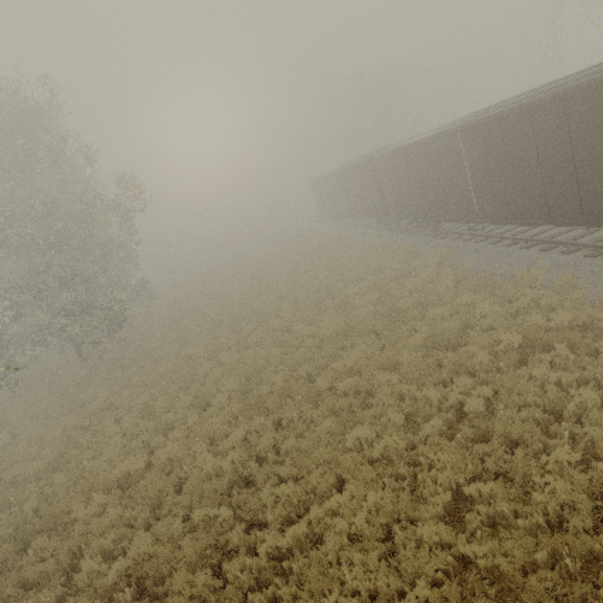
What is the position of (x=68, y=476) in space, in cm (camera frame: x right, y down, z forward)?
(-693, 520, 1280)

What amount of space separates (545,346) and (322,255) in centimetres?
2231

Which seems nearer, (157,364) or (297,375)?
(297,375)

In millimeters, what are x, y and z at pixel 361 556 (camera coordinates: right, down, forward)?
(906, 3913, 6735)

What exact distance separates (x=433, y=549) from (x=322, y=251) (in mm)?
28649

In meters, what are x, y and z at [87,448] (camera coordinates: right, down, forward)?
(-7.08, 4.84, 14.29)

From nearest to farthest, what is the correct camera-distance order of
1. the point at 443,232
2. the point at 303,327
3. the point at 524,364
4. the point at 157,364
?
the point at 524,364, the point at 303,327, the point at 157,364, the point at 443,232

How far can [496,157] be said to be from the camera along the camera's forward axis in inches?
621

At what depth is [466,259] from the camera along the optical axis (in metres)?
18.9

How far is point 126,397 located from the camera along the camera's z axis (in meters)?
17.9

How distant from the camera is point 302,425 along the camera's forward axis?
1086cm

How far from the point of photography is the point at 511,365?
416 inches

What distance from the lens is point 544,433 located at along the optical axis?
8.43 metres

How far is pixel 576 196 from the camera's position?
1302cm

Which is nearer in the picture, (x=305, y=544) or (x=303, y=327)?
(x=305, y=544)

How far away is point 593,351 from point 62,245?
21.6 meters

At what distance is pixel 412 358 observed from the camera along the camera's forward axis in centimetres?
1209

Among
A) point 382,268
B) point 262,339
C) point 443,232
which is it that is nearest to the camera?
point 262,339

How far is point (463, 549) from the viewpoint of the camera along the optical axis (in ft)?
20.3

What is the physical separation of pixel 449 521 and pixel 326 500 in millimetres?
2047

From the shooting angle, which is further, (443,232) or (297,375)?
(443,232)
